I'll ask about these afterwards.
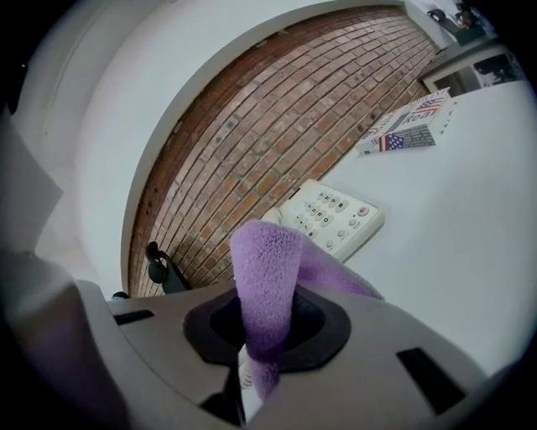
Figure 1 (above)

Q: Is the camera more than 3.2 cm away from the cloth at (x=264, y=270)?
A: yes
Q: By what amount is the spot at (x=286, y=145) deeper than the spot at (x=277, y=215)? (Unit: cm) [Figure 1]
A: The gap is 20.9 cm.
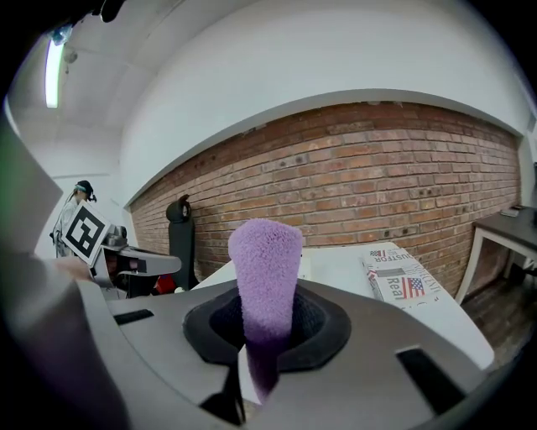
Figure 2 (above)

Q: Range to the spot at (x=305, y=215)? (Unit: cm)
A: I'd estimate 62.0 cm.
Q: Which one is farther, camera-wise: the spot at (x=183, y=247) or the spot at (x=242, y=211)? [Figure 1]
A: Farther: the spot at (x=183, y=247)
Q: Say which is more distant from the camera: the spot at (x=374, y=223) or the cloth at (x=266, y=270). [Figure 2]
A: My answer is the spot at (x=374, y=223).
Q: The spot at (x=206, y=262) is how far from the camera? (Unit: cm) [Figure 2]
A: 94.7 cm.
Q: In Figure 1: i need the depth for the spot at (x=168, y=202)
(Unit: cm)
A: That's 60.0 cm.
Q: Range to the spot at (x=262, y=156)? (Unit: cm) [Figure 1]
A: The spot at (x=262, y=156) sits about 49.9 cm away.
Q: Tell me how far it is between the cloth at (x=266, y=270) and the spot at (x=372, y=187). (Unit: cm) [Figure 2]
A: That's roughly 65.5 cm.
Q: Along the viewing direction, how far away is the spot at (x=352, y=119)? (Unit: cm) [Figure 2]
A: About 46.6 cm from the camera.
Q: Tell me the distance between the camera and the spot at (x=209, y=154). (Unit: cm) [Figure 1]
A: 51.5 cm.
